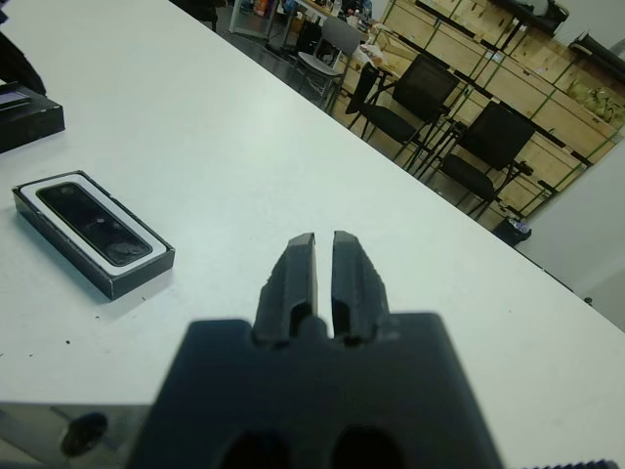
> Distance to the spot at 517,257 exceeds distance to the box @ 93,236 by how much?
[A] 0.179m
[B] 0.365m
[B]
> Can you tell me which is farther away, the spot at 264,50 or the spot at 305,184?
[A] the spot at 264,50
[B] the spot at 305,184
[A]
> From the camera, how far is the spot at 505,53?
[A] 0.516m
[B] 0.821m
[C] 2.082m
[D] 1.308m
[C]
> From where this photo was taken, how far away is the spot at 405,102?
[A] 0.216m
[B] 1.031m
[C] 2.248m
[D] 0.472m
[C]
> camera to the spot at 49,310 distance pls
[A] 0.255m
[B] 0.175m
[B]
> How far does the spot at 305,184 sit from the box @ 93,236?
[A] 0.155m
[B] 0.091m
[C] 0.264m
[C]
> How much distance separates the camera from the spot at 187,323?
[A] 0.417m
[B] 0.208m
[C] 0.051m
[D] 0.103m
[B]
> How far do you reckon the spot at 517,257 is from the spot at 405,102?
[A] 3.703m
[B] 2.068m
[B]
